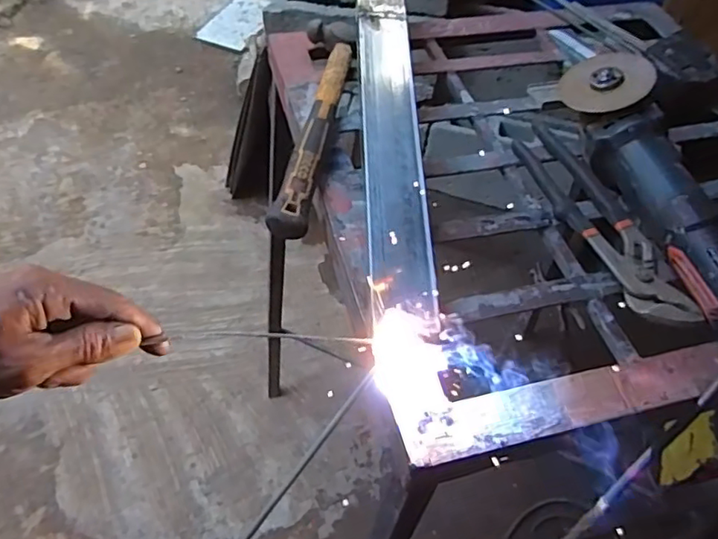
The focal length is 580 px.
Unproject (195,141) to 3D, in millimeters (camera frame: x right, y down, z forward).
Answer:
(-537, -419, 1909)

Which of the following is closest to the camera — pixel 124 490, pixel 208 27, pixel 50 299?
pixel 50 299

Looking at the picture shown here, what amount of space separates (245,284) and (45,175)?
0.746 metres

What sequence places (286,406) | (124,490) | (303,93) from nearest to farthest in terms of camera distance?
1. (303,93)
2. (124,490)
3. (286,406)

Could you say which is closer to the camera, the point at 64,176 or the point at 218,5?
the point at 64,176

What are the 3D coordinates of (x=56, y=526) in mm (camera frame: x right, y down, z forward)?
(-602, 511, 1155)

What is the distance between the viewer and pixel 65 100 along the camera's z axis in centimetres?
200.6

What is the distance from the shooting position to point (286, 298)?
150.5 centimetres

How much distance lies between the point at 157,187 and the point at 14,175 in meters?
0.436

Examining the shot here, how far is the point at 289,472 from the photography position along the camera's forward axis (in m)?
1.256

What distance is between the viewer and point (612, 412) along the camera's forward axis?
40.8 centimetres

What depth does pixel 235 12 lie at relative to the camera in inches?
93.48

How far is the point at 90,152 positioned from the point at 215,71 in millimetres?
581

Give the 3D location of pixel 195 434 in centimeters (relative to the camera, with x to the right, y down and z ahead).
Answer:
(-36.4, 36.6, 129.2)

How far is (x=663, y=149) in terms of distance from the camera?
510mm

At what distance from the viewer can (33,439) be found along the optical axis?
126.5cm

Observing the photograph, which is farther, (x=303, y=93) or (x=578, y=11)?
(x=578, y=11)

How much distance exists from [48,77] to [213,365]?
4.428ft

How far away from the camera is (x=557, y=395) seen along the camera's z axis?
41.1 cm

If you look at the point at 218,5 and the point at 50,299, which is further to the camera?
the point at 218,5

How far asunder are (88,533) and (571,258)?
1.103 meters

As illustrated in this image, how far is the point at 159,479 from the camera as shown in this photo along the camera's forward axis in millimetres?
1223

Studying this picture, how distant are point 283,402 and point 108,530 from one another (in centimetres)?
43.1
